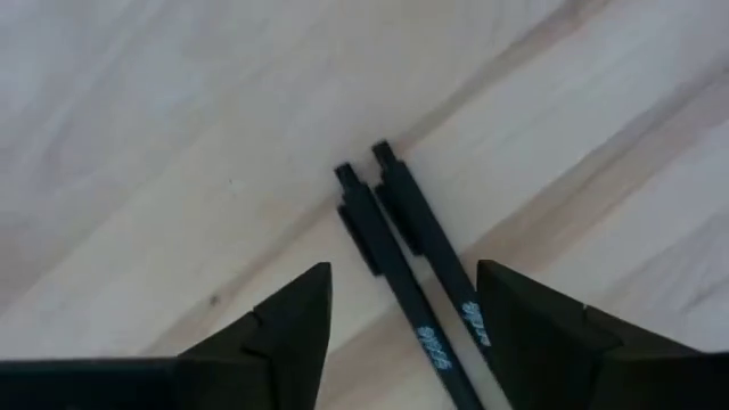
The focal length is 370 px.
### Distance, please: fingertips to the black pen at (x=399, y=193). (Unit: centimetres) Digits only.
3.2

